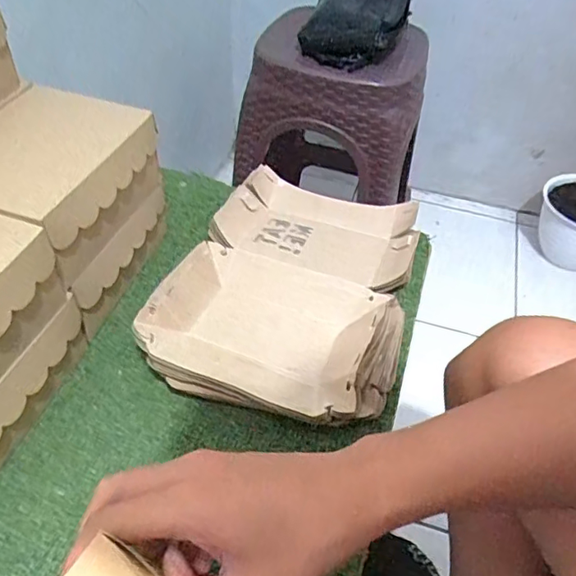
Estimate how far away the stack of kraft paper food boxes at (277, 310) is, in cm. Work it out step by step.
Edges: (134, 318), (394, 382)
True size ~ 25.7 cm
Apparent size = sqrt((394 - 134)**2 + (382 - 318)**2) = 268 px
Focal length ~ 550 px
Distance from the camera = focal length * true size / apparent size = 550 * 25.7 / 268 = 52.7 cm
